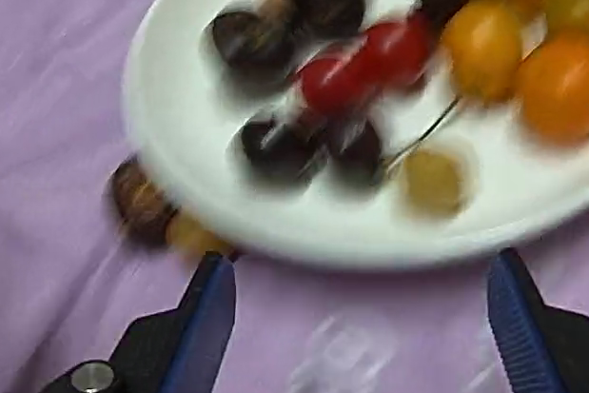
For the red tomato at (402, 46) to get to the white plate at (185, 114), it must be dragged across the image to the left.
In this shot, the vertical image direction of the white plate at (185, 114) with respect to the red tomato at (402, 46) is down.
